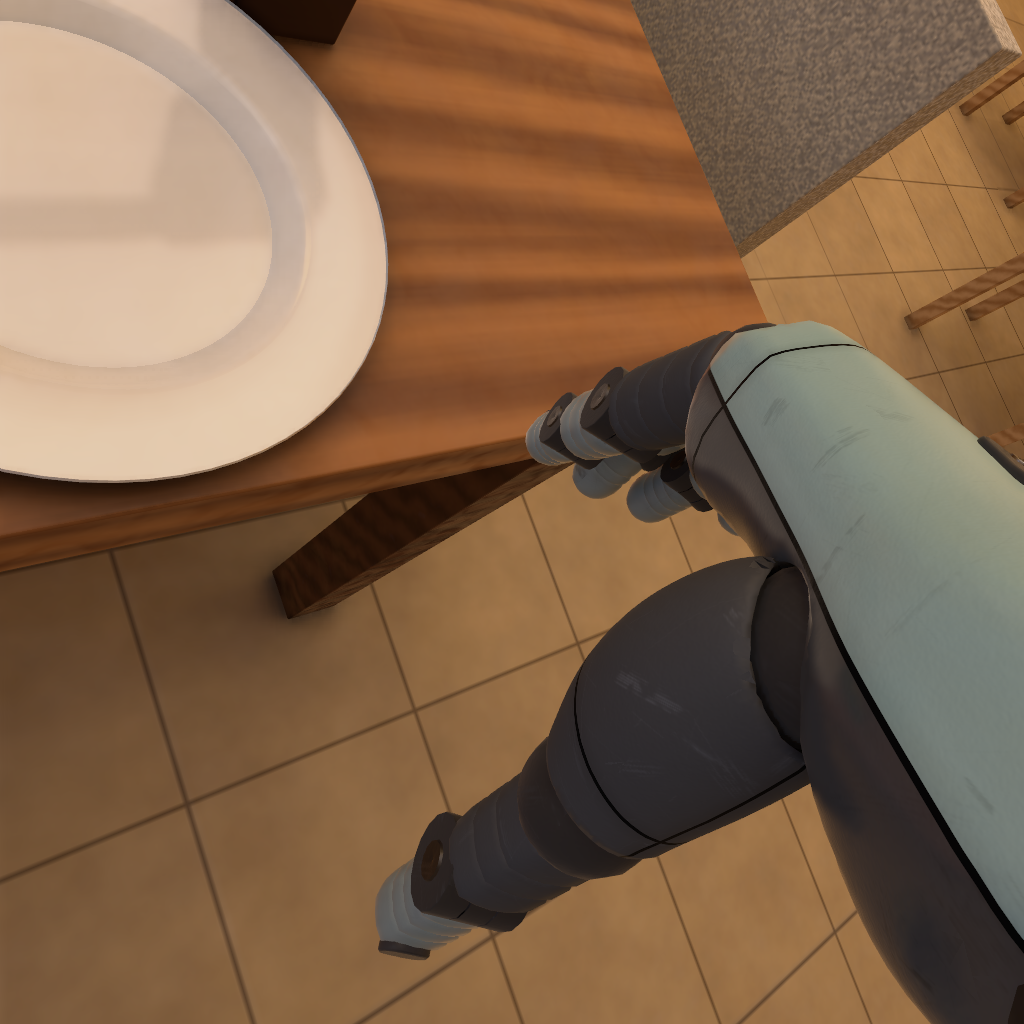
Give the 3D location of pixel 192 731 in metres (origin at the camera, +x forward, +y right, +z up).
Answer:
(1.013, -0.387, -0.266)

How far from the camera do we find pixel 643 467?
0.221 metres

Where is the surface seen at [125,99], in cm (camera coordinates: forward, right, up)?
(36.2, -16.8, 17.9)

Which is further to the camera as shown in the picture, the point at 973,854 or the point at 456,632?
the point at 456,632

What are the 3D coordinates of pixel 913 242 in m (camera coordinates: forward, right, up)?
(2.576, 1.237, 0.831)

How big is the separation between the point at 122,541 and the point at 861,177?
268.8 centimetres

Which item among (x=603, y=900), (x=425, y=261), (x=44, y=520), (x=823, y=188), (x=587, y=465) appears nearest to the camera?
(x=587, y=465)

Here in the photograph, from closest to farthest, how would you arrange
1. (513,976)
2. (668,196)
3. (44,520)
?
(44,520) → (668,196) → (513,976)

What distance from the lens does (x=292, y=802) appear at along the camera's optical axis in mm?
1051

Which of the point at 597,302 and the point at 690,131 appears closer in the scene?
the point at 597,302

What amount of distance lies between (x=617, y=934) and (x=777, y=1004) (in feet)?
1.151

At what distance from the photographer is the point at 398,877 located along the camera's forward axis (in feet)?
0.516

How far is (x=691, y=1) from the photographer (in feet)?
2.707

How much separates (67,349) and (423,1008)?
101.6 cm

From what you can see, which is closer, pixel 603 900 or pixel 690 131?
pixel 690 131

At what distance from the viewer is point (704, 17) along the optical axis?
0.818 metres

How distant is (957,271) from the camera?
8.824ft

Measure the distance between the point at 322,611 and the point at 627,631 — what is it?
108.6cm

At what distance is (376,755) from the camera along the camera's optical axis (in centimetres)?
112.9

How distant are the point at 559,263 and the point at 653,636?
421 mm

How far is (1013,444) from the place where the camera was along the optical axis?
251.5 cm

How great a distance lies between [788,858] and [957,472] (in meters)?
1.584

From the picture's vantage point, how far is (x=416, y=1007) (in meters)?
1.055
